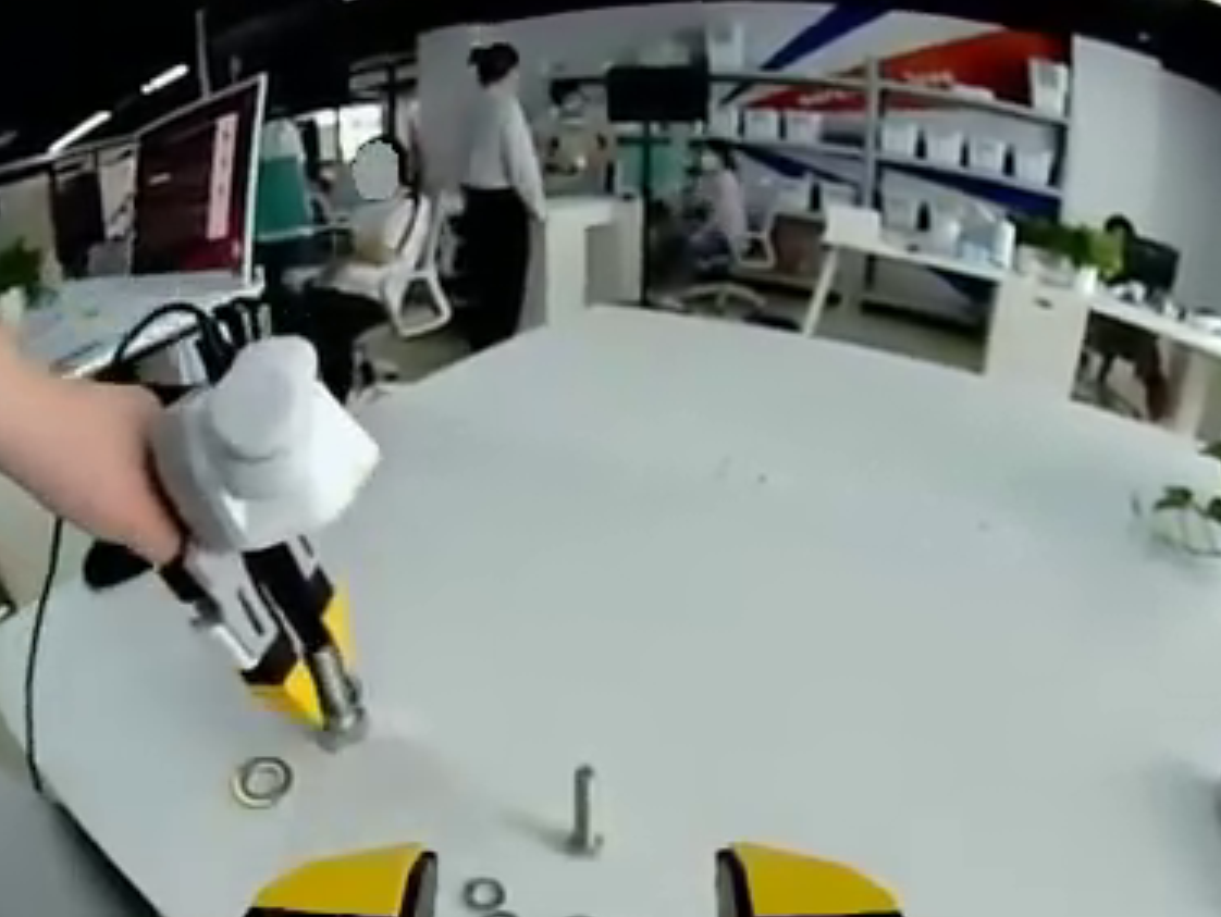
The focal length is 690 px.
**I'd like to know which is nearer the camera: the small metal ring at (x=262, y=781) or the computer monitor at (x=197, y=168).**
the small metal ring

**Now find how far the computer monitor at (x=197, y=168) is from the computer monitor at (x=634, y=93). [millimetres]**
About 3773 mm apart.

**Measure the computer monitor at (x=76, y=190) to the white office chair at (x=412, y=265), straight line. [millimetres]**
Estimated: 3900 mm.

